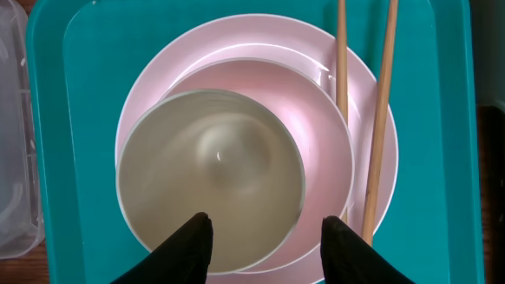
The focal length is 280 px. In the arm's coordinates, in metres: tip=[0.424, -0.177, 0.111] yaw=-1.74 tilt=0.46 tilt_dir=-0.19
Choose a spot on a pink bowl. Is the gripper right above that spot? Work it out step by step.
Pink bowl: at (283, 89)
Spot straight below the gripper: (264, 179)
Error right in the picture: about 0.011 m
Error up in the picture: about 0.057 m
Picture right, in the arm's axes = (cos(yaw), sin(yaw)) = (cos(-1.74), sin(-1.74)) = (-0.168, -0.986)
Picture up, in the arm's axes = (-sin(yaw), cos(yaw)) = (0.986, -0.168)
Move = error right * picture right + error up * picture up = 0.011 * (-0.168, -0.986) + 0.057 * (0.986, -0.168) = (0.054, -0.020) m
Goal = tip + move = (0.424, -0.177) + (0.054, -0.020) = (0.478, -0.197) m
Length of the move = sqrt(0.054^2 + (-0.020)^2) = 0.058 m
Lined up (within 0.02 m)? 0.058 >= 0.02, so no
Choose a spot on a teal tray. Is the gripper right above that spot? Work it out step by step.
Teal tray: at (109, 15)
Spot straight below the gripper: (264, 179)
Error right in the picture: about -0.114 m
Error up in the picture: about 0.113 m
Picture right, in the arm's axes = (cos(yaw), sin(yaw)) = (cos(-1.74), sin(-1.74)) = (-0.168, -0.986)
Picture up, in the arm's axes = (-sin(yaw), cos(yaw)) = (0.986, -0.168)
Move = error right * picture right + error up * picture up = -0.114 * (-0.168, -0.986) + 0.113 * (0.986, -0.168) = (0.131, 0.093) m
Goal = tip + move = (0.424, -0.177) + (0.131, 0.093) = (0.555, -0.084) m
Length of the move = sqrt(0.131^2 + 0.093^2) = 0.161 m
Lined up (within 0.02 m)? 0.161 >= 0.02, so no
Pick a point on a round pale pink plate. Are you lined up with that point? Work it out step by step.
Round pale pink plate: at (278, 39)
Spot straight below the gripper: (264, 179)
Error right in the picture: about 0.008 m
Error up in the picture: about 0.093 m
Picture right, in the arm's axes = (cos(yaw), sin(yaw)) = (cos(-1.74), sin(-1.74)) = (-0.168, -0.986)
Picture up, in the arm's axes = (-sin(yaw), cos(yaw)) = (0.986, -0.168)
Move = error right * picture right + error up * picture up = 0.008 * (-0.168, -0.986) + 0.093 * (0.986, -0.168) = (0.090, -0.024) m
Goal = tip + move = (0.424, -0.177) + (0.090, -0.024) = (0.514, -0.201) m
Length of the move = sqrt(0.090^2 + (-0.024)^2) = 0.093 m
Lined up (within 0.02 m)? 0.093 >= 0.02, so no
